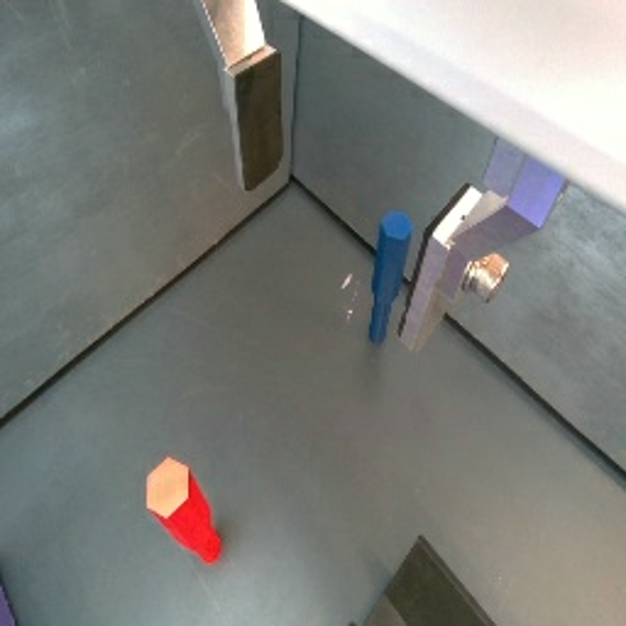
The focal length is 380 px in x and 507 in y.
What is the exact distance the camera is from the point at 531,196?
0.086 metres

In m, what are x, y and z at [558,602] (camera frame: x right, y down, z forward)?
(0.169, 0.144, 0.254)

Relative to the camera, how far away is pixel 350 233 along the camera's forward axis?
0.410 metres

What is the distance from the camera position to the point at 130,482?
28.9cm

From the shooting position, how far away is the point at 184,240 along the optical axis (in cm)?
37.8

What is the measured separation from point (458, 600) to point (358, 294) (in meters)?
0.209

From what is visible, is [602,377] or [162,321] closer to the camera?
[602,377]

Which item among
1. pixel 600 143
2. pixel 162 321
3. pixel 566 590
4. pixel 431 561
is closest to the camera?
pixel 600 143

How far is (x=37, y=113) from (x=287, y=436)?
0.920 ft

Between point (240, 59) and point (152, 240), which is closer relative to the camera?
point (240, 59)

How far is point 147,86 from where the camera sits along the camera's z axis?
0.349 m

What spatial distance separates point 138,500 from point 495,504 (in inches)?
10.46

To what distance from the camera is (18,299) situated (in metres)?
0.306

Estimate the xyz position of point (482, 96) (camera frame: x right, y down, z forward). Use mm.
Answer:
(32, -30, 69)

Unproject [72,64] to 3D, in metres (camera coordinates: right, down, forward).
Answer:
(-0.195, -0.157, 0.317)

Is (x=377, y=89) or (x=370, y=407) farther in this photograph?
(x=377, y=89)

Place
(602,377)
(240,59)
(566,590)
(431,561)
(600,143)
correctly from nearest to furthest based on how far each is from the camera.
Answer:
(600,143), (240,59), (431,561), (566,590), (602,377)

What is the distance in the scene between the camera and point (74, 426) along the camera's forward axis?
310 millimetres

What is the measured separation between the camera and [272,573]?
10.31 inches

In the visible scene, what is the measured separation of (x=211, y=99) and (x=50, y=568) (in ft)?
1.074

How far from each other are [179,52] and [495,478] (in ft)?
1.288

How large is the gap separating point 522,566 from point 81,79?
0.445 m

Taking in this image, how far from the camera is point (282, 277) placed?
0.382 m
